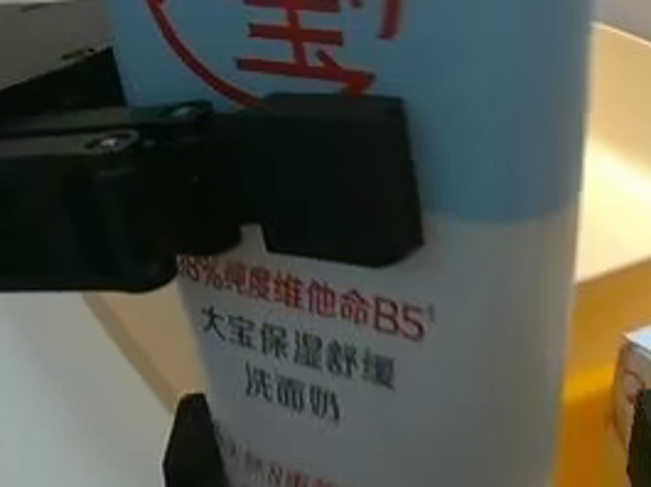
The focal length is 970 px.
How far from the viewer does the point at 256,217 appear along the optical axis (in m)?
0.134

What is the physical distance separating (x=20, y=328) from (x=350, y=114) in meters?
0.339

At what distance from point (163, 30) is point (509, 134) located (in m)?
0.042

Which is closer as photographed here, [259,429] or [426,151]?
[426,151]

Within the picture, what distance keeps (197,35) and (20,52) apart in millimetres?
46

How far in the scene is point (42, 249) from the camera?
117 mm

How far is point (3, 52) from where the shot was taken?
0.148 meters

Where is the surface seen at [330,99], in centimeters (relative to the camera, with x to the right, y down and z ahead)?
(0.1, -1.6, 10.7)

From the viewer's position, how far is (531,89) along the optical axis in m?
0.101

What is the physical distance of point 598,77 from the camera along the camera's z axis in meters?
0.586

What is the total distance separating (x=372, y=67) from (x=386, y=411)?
0.050 metres

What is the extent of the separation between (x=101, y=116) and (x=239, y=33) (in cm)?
2.3

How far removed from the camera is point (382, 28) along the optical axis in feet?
0.330

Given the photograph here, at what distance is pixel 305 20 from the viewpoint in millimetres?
105

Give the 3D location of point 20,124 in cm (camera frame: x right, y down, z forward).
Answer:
(-3.9, -1.5, 12.5)

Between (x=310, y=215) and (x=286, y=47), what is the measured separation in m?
0.022

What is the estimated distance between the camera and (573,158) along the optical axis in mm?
109

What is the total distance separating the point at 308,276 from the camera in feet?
0.445

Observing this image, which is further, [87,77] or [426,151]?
[87,77]

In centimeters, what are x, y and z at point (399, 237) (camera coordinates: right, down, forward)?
(0.8, -0.1, 10.9)

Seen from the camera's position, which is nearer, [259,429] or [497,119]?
[497,119]
